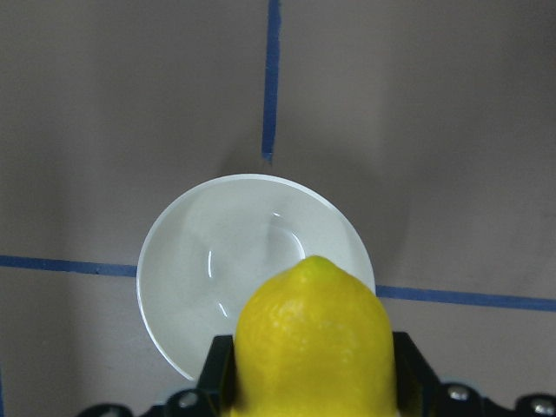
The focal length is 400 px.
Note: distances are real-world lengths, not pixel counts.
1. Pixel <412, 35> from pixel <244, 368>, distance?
Around 0.250 m.
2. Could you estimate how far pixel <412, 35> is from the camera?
Around 0.282 m.
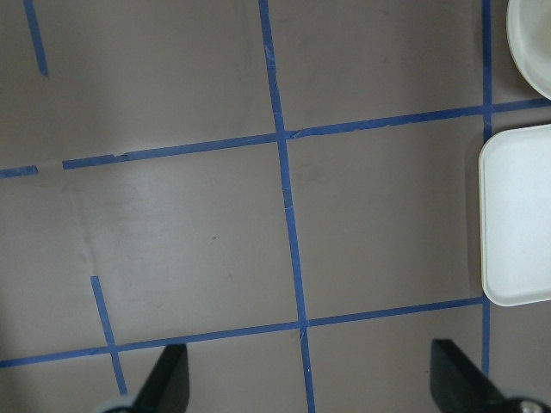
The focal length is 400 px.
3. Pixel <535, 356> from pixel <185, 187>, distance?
Around 0.511 m.
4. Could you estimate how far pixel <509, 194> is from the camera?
Around 0.475 m.
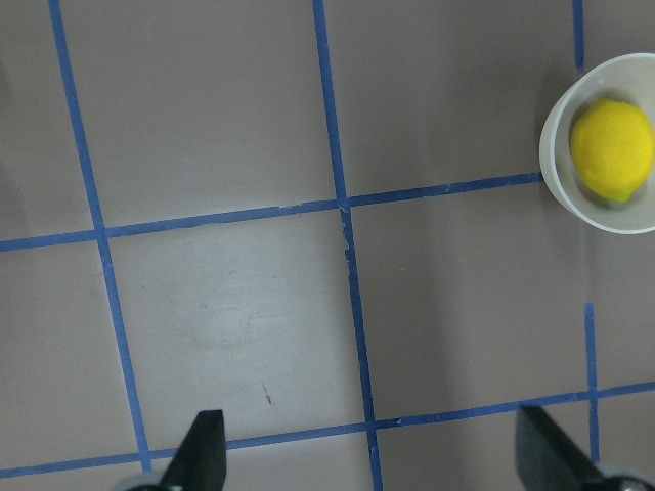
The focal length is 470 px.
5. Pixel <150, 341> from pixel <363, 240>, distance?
Around 0.238 m.
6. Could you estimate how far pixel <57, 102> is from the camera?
Around 0.443 m.
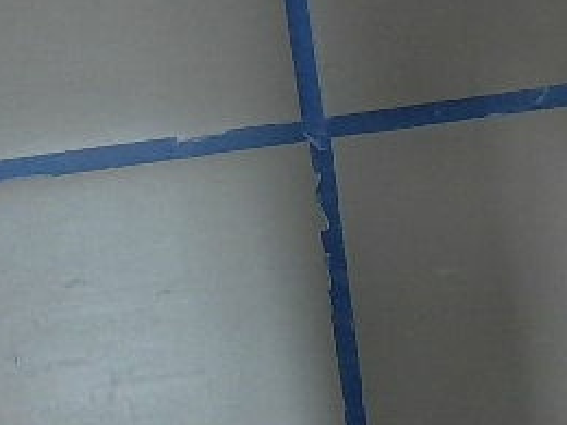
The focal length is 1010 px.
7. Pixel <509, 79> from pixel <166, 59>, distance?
Around 0.154 m.
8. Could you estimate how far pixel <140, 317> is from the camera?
Around 0.468 m.
